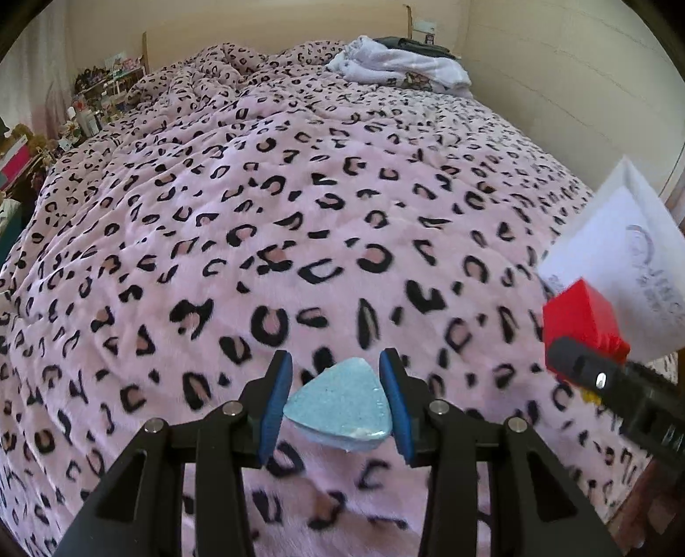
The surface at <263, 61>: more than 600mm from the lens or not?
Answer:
yes
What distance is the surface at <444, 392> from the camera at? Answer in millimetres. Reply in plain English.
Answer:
From the lens, the surface at <444, 392> is about 198mm away.
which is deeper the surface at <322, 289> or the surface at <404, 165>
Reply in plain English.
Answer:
Of the surface at <322, 289> and the surface at <404, 165>, the more remote from the camera is the surface at <404, 165>.
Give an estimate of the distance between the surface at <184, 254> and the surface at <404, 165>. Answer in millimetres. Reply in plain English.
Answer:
The straight-line distance between the surface at <184, 254> and the surface at <404, 165> is 313mm.
